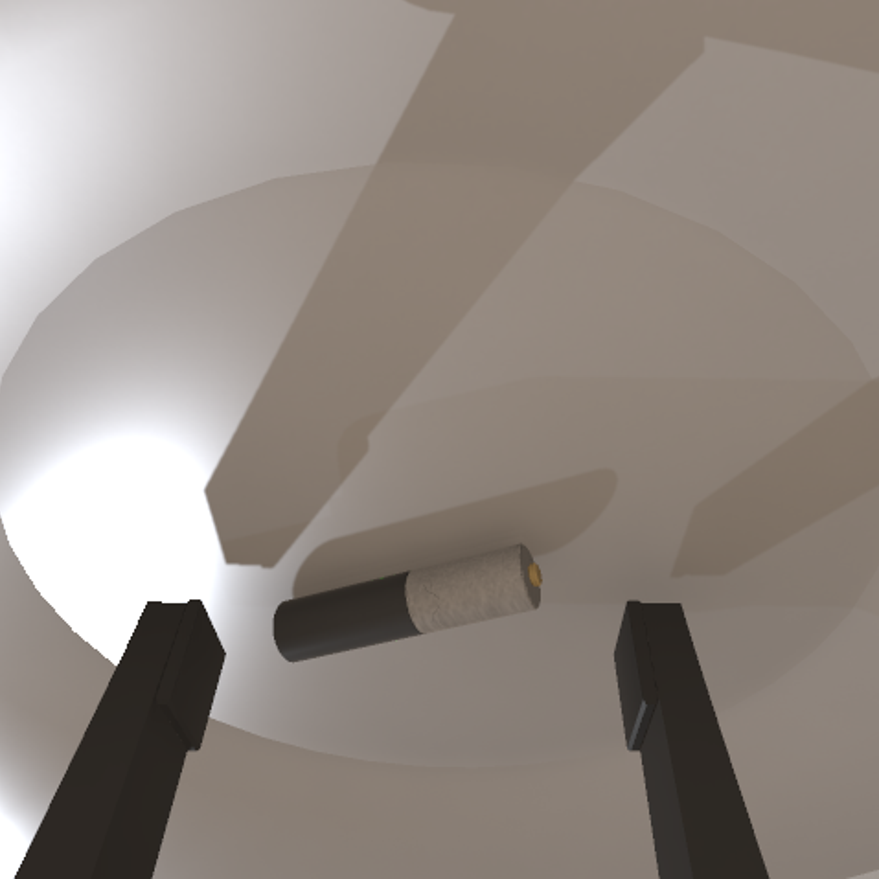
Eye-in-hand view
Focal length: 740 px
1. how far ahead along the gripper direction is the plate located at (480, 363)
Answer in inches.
0.4 inches.
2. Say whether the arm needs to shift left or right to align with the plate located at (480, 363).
Right.
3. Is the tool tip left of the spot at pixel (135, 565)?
No.
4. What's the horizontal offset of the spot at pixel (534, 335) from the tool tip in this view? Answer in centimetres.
Right 1.7 centimetres.
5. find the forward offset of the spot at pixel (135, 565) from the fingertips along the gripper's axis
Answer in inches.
0.3 inches.
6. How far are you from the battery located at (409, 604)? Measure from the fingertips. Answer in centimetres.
0.7 centimetres.
